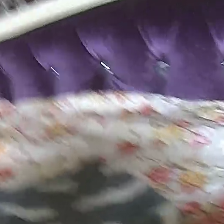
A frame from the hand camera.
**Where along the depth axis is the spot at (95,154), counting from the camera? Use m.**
~0.36 m.

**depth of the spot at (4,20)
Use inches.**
~23 in.

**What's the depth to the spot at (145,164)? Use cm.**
~32 cm.

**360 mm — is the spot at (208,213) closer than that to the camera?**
Yes.

